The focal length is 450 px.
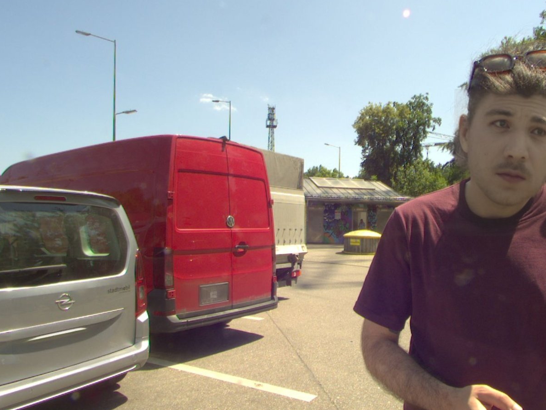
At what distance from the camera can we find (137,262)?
4.06m

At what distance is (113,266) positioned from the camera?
3804mm

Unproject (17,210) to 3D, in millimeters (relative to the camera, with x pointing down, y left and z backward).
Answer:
(41, 1867, -3279)

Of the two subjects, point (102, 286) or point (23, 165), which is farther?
point (23, 165)

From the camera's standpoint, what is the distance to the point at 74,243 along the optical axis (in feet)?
14.3

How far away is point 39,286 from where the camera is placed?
334cm

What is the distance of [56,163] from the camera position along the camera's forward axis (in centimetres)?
666

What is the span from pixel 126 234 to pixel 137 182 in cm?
156

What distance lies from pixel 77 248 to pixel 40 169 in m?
3.19

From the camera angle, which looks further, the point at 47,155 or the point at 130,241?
the point at 47,155

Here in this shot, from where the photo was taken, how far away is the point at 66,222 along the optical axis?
13.9 ft

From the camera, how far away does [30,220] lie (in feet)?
10.6

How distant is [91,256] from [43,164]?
3.82 metres

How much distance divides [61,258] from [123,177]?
2194 mm

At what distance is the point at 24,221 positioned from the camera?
131 inches

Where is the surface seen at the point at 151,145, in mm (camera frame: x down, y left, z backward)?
(-650, 1493, -5287)

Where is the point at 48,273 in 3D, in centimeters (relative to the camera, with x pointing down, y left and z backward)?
(48, 166, -327)

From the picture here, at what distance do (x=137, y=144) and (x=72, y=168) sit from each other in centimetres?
145

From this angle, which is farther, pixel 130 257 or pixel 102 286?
pixel 130 257

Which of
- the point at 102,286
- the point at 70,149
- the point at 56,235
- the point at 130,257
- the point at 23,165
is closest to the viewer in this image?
the point at 56,235

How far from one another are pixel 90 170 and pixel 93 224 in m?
2.54

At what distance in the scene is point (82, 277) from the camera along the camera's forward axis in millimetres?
3544

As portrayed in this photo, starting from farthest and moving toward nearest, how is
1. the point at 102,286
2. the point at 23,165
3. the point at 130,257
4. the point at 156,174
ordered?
the point at 23,165 → the point at 156,174 → the point at 130,257 → the point at 102,286
